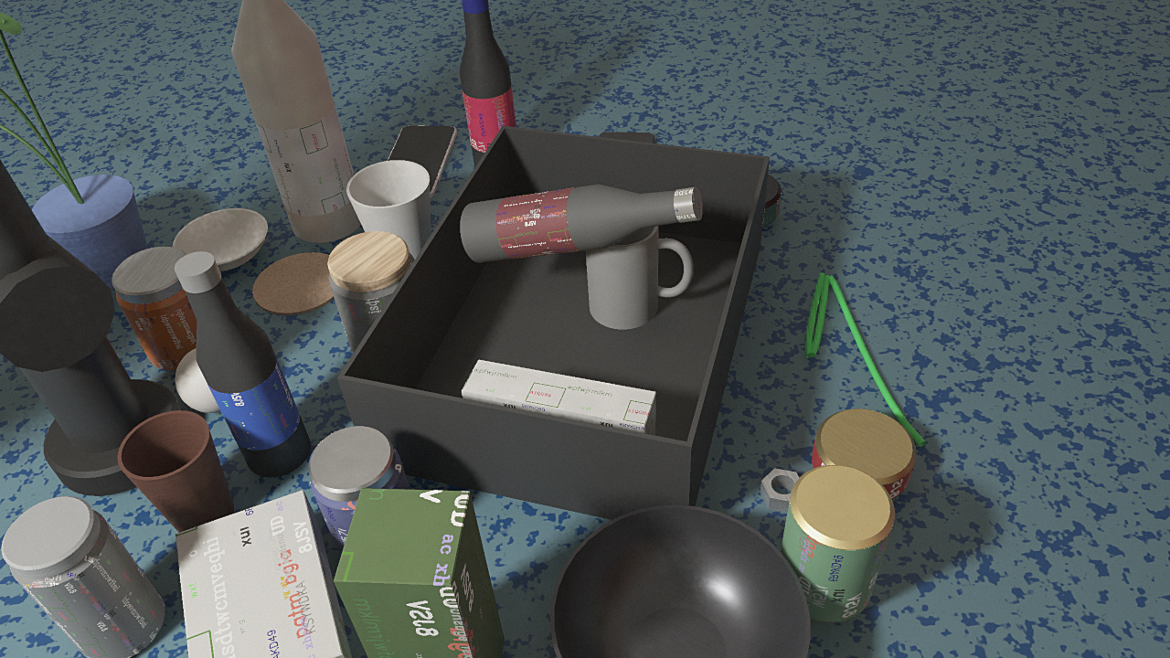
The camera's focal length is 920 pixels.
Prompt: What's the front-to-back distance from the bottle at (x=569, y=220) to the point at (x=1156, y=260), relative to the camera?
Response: Approximately 154 millimeters

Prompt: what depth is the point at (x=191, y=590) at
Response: Approximately 706 millimeters

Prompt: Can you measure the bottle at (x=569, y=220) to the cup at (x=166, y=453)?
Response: Approximately 407 millimeters

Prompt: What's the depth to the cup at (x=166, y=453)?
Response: Approximately 798 millimeters

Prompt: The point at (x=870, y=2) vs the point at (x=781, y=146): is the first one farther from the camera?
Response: Yes

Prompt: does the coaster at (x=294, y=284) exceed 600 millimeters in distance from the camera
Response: Yes

